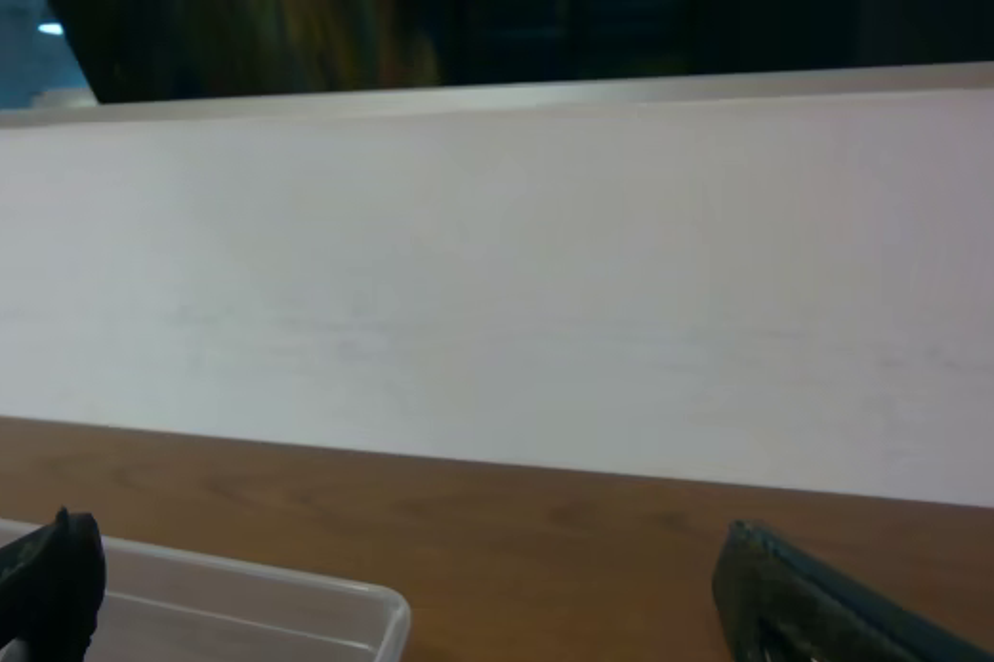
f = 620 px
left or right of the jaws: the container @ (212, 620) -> left
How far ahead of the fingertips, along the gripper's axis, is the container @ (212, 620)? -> 6.6 inches
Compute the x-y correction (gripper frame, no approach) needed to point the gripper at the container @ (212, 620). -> left by 4.2 inches, down by 8.0 inches
